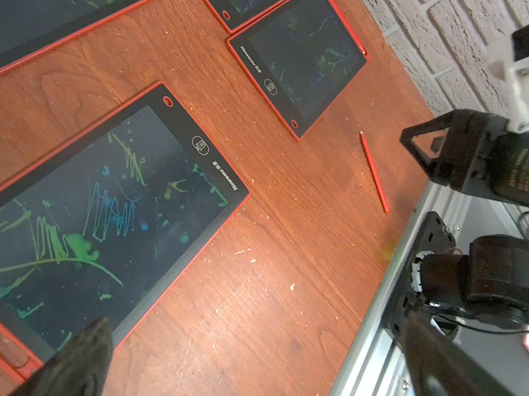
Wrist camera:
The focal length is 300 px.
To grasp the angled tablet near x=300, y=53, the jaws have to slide right.
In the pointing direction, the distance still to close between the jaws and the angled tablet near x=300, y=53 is 35.1 centimeters.
